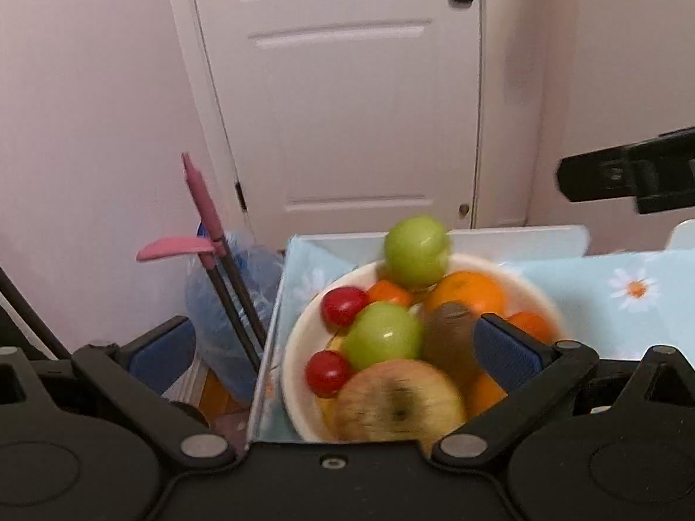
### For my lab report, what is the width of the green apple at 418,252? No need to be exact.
~2 inches

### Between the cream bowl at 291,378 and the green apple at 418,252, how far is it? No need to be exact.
~5 inches

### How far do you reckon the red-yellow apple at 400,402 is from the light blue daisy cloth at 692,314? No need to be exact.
~12 inches

